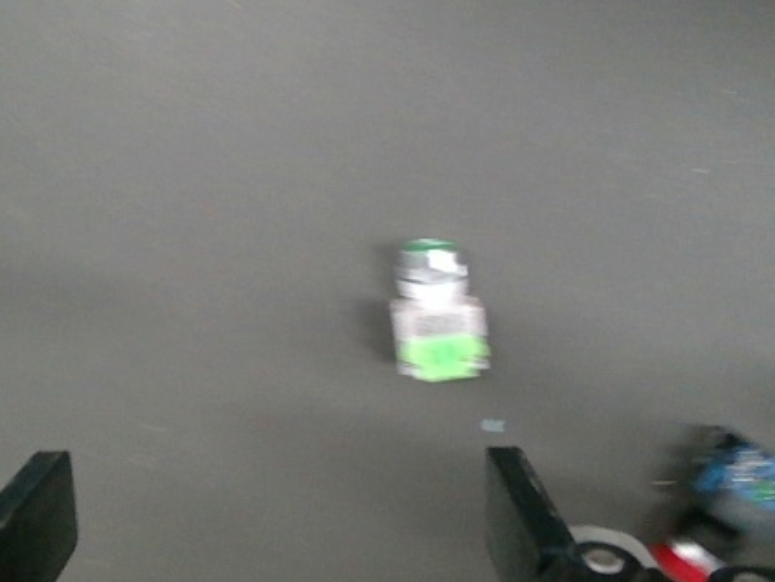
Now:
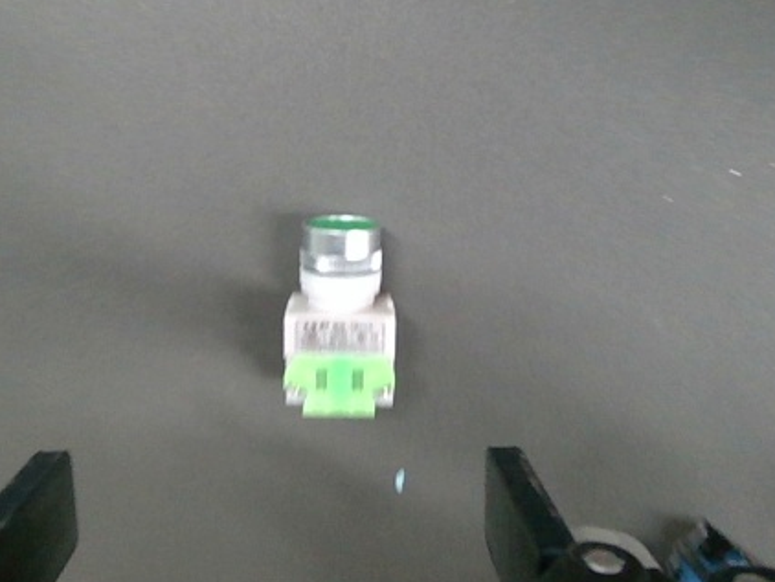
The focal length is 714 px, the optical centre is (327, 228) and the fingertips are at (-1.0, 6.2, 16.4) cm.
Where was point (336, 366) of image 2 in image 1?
[443, 345]
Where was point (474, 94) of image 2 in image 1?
[510, 144]
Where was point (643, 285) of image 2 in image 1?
[648, 260]
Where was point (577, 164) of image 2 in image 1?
[587, 182]
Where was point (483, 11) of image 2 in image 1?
[507, 88]
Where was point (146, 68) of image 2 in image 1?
[276, 159]
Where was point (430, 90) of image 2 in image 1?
[479, 147]
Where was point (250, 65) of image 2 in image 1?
[350, 147]
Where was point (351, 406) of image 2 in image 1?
[456, 373]
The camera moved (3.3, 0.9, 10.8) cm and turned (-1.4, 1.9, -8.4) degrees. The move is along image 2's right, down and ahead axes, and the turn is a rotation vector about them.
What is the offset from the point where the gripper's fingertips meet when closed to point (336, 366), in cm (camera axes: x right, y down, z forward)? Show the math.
Match in image 1: (443, 345)
Lens distortion: small
Corrected for the turn = (443, 345) rotated by (1.4, -1.9, 8.4) degrees = (402, 341)
Shift in x = 402 - 336 = 66 px
Pixels from centre = 402 - 327 = 75 px
Depth = (focal length * move right - pixels from centre * move ahead) / shift = (714 * 3.3 - 75 * 10.8) / 66 = (2356.2 - 810) / 66 = 1546.2 / 66 = 23.4 cm
Right of the camera = (x - centre x) * depth / focal length = (336 - 327) * 23.4 / 714 = 0.3 cm
Down from the camera = (y - centre y) * depth / focal length = (366 - 228) * 23.4 / 714 = 4.5 cm
From the fingertips = (right, down, depth) - fingertips = (0.3, 4.5, 23.4) - (-1.0, 6.2, 16.4) = (1.3, -1.7, 7.0) cm
If I closed now, would that point be between the fingertips? no
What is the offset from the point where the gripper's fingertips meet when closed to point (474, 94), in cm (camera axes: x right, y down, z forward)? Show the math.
Match in image 1: (510, 144)
Lens distortion: small
Corrected for the turn = (510, 144) rotated by (1.4, -1.9, 8.4) degrees = (497, 153)
Shift in y = 153 - 94 = 59 px
Pixels from centre = 153 - 228 = -75 px
Depth = (focal length * move down - pixels from centre * move ahead) / shift = (714 * 0.9 - (-75) * 10.8) / 59 = (642.6 - (-810)) / 59 = 1452.6 / 59 = 24.6 cm
Right of the camera = (x - centre x) * depth / focal length = (474 - 327) * 24.6 / 714 = 5.1 cm
Down from the camera = (y - centre y) * depth / focal length = (94 - 228) * 24.6 / 714 = -4.6 cm
From the fingertips = (right, down, depth) - fingertips = (5.1, -4.6, 24.6) - (-1.0, 6.2, 16.4) = (6.1, -10.8, 8.2) cm
If I closed now, would that point be between the fingertips? no
